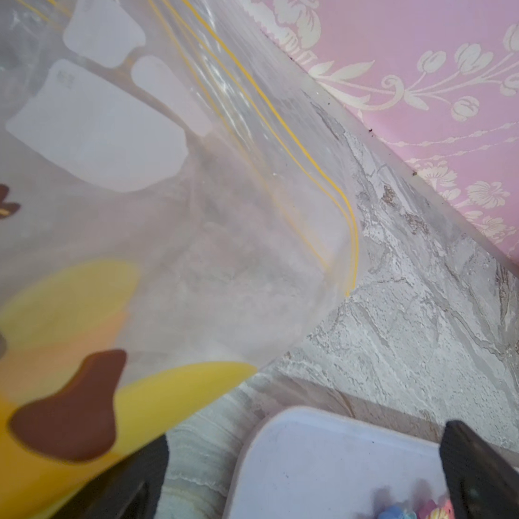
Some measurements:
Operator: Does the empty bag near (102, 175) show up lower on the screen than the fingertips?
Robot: No.
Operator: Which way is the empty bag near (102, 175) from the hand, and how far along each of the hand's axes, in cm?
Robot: Left 10.0 cm / up 5.2 cm / forward 9.4 cm.
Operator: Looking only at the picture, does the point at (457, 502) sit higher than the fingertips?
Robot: No.
